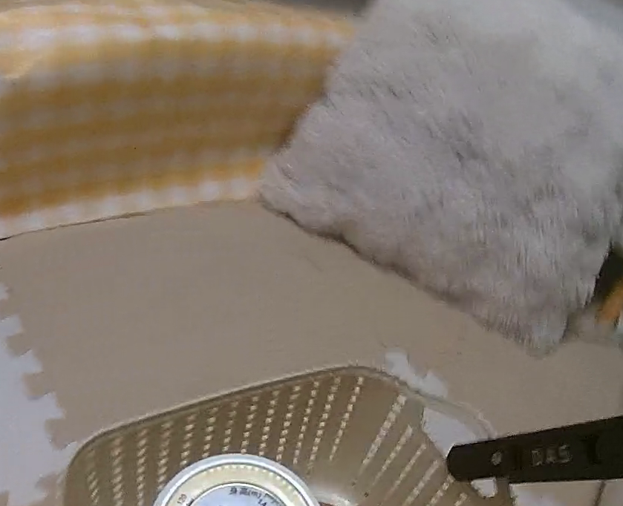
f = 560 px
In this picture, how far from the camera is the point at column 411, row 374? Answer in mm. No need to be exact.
453 millimetres or so.

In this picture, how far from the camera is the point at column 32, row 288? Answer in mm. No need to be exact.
428 millimetres or so.

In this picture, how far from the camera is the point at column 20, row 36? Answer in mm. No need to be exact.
388 millimetres or so.

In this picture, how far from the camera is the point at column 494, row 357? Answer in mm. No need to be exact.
509 millimetres or so.

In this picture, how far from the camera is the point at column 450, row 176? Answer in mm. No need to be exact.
523 millimetres or so.

